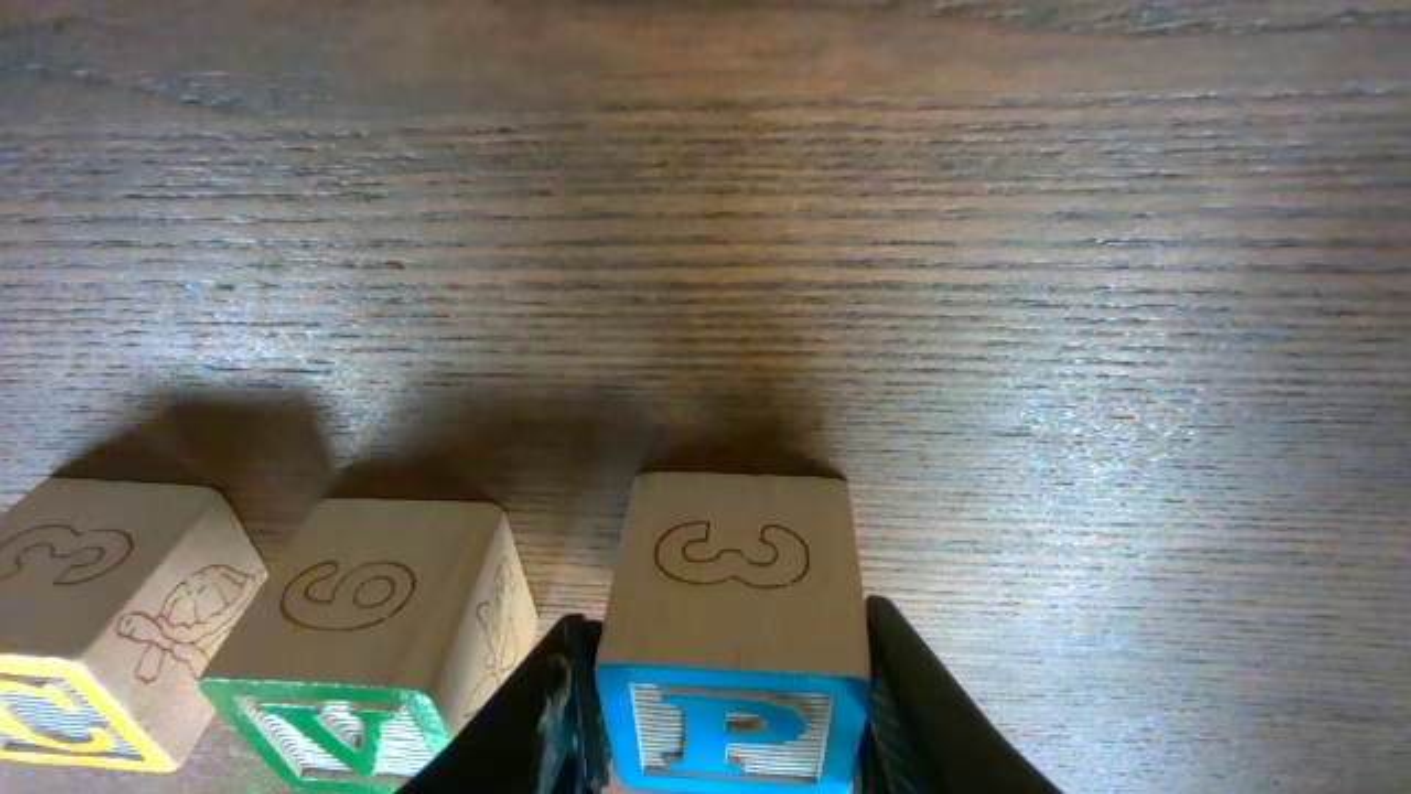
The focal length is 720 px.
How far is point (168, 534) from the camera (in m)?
0.101
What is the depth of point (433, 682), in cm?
8.3
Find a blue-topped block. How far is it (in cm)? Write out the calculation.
Pixel: (733, 651)
Edges: (605, 634), (865, 634)
Apparent size = 865 - 605 = 260 px
True size ≈ 2.8 cm
Distance = focal length × true size / apparent size = 720 × 2.8 / 260 = 7.8 cm
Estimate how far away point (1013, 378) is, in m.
0.085
